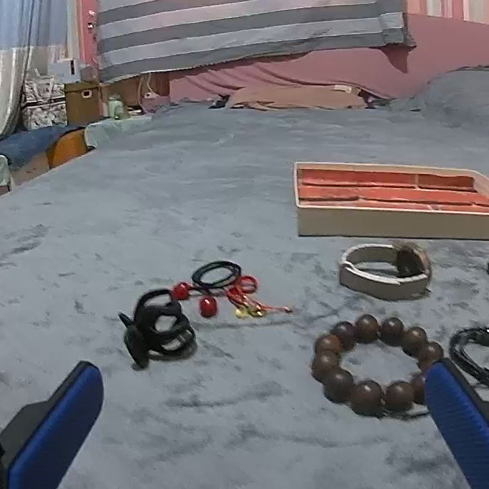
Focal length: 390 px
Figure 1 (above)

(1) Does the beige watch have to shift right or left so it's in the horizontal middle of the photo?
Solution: Left
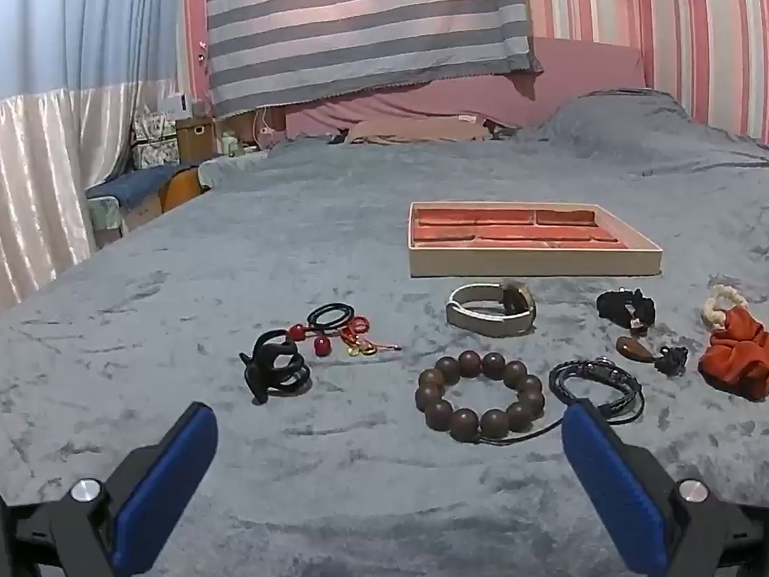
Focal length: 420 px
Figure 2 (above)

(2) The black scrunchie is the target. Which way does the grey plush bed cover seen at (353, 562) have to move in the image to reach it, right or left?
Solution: Right
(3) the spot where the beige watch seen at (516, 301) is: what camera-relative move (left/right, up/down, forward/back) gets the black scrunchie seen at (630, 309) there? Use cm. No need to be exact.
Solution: Left: 14 cm, up: 1 cm and back: 1 cm
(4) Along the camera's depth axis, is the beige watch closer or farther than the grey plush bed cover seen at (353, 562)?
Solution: Farther
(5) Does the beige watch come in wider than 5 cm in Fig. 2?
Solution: Yes
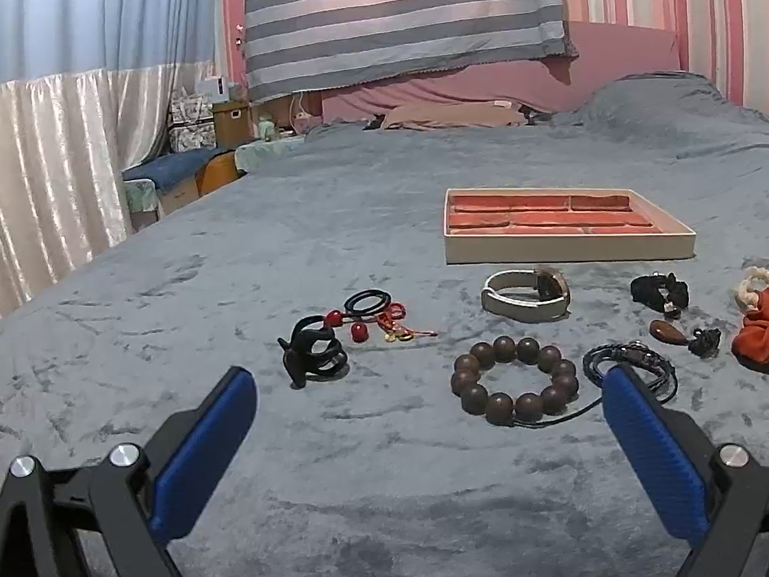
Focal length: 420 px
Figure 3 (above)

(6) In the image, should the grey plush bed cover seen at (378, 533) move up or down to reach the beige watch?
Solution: Up
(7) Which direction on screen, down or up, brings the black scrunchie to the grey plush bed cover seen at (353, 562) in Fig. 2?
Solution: Down
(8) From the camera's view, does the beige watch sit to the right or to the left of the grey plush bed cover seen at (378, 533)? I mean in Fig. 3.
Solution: Right
